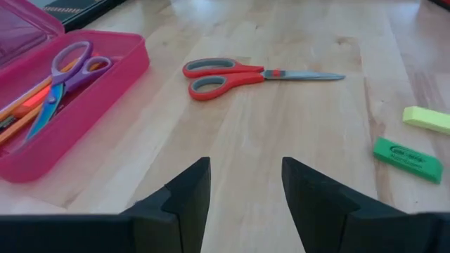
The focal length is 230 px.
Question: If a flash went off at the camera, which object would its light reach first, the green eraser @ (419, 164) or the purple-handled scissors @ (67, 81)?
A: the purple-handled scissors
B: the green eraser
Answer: B: the green eraser

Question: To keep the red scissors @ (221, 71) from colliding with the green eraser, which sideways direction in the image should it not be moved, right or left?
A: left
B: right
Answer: B: right

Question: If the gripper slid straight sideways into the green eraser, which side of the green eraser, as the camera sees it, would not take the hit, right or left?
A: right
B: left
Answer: A: right

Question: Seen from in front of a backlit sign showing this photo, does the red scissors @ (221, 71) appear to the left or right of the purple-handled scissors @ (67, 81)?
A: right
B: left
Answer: A: right

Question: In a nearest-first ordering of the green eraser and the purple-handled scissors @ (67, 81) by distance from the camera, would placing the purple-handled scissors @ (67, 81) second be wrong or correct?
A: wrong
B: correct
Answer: B: correct

